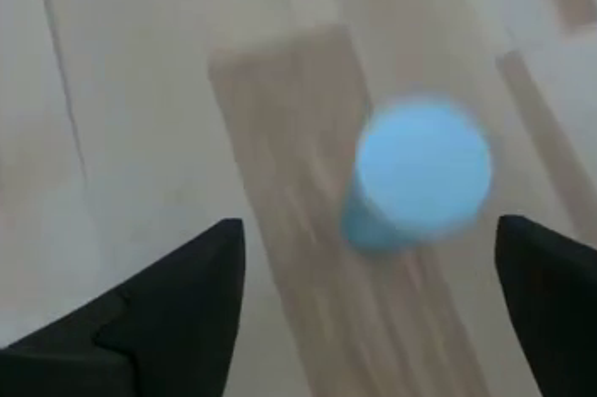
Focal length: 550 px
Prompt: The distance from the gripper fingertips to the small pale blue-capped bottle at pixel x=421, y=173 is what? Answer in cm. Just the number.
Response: 2

